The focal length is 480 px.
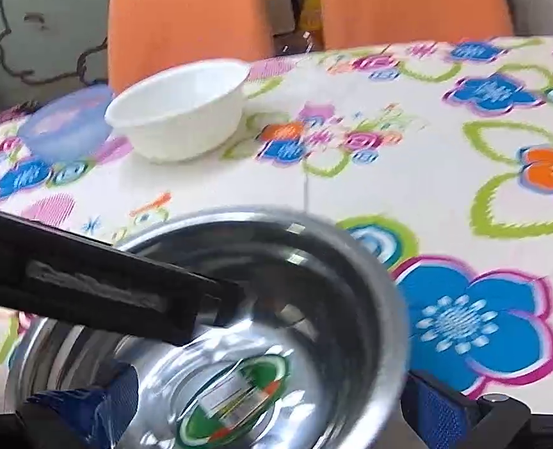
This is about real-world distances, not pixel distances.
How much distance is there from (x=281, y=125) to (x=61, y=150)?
0.626 ft

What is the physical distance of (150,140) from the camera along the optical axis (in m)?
0.328

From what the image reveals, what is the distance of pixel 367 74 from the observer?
42.4 centimetres

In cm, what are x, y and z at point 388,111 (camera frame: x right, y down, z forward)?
(8.6, -8.8, 35.5)

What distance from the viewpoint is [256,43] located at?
0.848m

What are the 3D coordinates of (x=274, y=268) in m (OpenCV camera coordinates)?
(-0.001, 0.017, 0.178)

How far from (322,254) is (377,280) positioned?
0.084ft

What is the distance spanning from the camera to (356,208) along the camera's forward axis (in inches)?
10.43

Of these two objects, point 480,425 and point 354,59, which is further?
point 354,59

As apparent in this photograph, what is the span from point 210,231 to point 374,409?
100 millimetres

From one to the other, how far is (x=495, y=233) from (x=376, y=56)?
0.294 meters

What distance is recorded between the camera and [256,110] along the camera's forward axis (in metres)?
0.403

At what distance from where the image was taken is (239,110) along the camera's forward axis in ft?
1.154

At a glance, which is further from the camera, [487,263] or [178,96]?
[178,96]

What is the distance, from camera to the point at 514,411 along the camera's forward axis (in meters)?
0.082

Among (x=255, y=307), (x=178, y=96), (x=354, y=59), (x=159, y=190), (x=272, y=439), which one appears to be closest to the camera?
(x=272, y=439)

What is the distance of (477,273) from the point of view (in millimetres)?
207

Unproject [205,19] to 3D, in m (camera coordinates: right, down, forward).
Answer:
(-0.136, -0.400, 0.863)

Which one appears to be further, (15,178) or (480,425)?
(15,178)

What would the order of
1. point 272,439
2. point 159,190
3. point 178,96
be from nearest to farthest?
point 272,439
point 159,190
point 178,96

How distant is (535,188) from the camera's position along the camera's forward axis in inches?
9.74

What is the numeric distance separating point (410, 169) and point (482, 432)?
226 mm

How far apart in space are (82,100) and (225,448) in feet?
1.282
